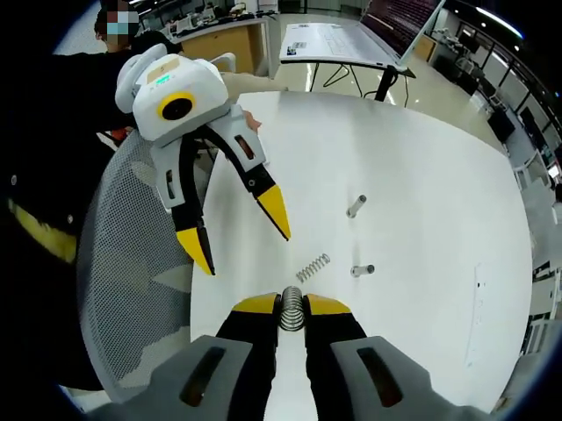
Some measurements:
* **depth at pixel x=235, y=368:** 0.041 meters
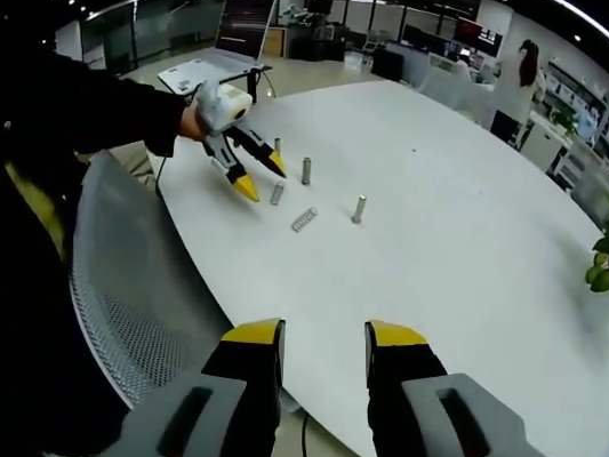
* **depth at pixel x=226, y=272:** 0.337 meters
